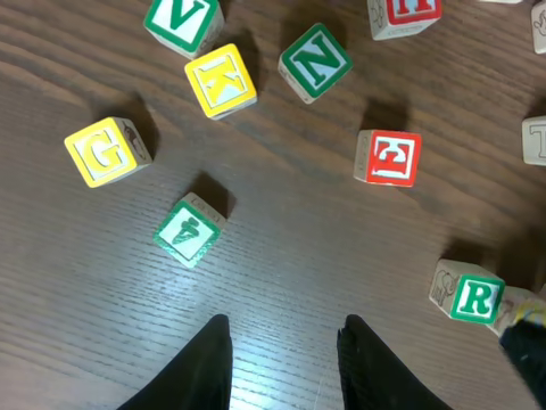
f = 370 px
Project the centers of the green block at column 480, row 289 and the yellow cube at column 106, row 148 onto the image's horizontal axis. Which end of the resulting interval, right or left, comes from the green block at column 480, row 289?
right
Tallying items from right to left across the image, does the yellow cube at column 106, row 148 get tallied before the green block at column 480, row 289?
no
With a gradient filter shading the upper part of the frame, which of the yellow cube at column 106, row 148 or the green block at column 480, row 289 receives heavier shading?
the yellow cube
